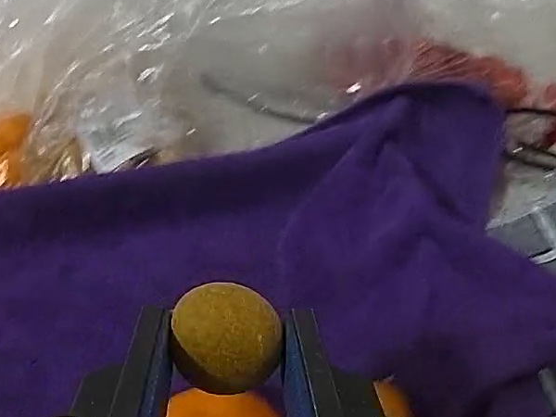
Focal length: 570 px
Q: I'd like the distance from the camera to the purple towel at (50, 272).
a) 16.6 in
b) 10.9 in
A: b)
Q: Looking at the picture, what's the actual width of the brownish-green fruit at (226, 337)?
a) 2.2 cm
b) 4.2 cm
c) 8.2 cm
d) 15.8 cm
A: a)
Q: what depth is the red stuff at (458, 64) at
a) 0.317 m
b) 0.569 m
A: a)
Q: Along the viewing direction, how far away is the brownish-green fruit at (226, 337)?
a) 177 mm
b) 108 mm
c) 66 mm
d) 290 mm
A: b)
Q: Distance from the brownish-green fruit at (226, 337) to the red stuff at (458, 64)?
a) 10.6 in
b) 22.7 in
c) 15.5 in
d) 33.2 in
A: a)
